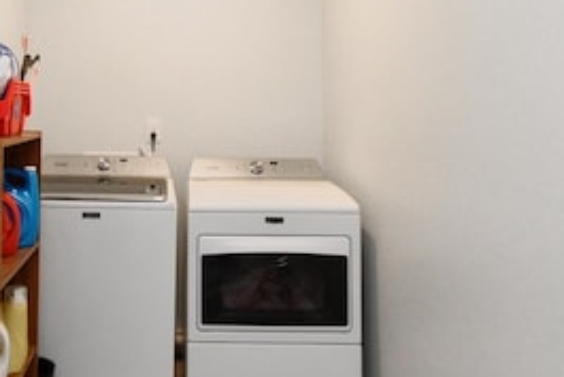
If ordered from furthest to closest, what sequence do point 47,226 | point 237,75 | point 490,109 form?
1. point 237,75
2. point 47,226
3. point 490,109

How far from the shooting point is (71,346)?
2599mm

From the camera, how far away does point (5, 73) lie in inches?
77.9

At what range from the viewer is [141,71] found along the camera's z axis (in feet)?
11.4

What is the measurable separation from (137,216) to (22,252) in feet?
1.97

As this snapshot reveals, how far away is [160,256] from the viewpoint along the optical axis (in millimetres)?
2660

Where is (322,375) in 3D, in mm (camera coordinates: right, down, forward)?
(143, 728, 2708)

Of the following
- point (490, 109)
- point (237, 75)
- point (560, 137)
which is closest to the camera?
point (560, 137)

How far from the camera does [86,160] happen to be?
3.02 metres

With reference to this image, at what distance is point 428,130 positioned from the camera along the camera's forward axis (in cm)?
225

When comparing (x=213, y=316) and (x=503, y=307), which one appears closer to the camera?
(x=503, y=307)

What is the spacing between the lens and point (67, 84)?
3415 millimetres

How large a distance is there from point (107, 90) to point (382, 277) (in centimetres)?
172

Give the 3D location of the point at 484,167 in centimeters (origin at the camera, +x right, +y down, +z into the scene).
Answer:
(51, -5, 187)

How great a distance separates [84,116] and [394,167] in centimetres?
170

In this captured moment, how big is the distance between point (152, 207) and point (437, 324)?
1140 mm

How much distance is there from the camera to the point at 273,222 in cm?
270

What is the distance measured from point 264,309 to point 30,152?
3.57 ft

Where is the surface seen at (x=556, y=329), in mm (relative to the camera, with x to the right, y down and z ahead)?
(560, 294, 1542)

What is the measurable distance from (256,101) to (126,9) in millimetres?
829

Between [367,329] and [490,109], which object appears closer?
[490,109]

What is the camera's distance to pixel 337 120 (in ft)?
11.1
